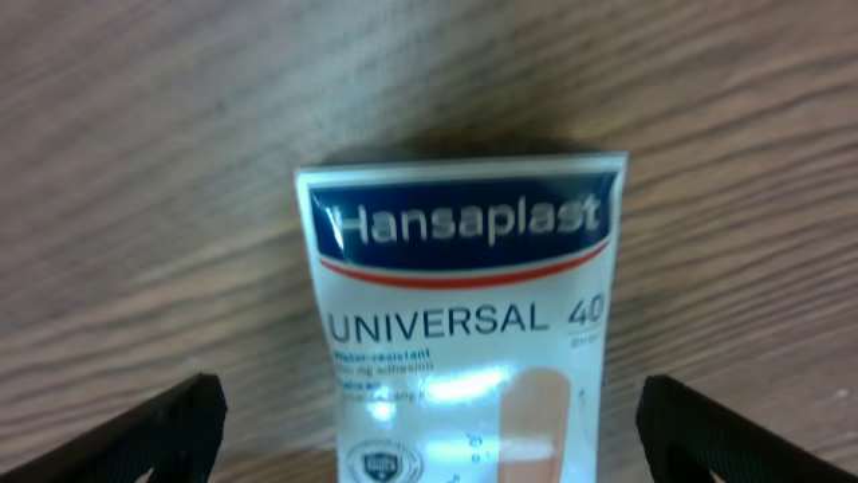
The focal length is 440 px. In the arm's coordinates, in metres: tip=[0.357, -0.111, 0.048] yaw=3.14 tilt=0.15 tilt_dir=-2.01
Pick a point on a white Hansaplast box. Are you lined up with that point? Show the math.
White Hansaplast box: at (461, 309)
Where the gripper would land: (420, 358)
Gap right in the image ~ 0.011 m
Gap up in the image ~ 0.014 m
Image right, in the arm's axes = (cos(yaw), sin(yaw)) = (cos(3.14), sin(3.14)) = (-1.000, 0.002)
Image up, in the arm's axes = (-sin(yaw), cos(yaw)) = (-0.002, -1.000)
Move = gap right * image right + gap up * image up = 0.011 * (-1.000, 0.002) + 0.014 * (-0.002, -1.000) = (-0.011, -0.014) m
Goal = tip + move = (0.357, -0.111) + (-0.011, -0.014) = (0.346, -0.125) m
Distance to move = sqrt((-0.011)**2 + (-0.014)**2) = 0.018 m
Lined up (within 0.02 m)? 0.018 < 0.02, so yes
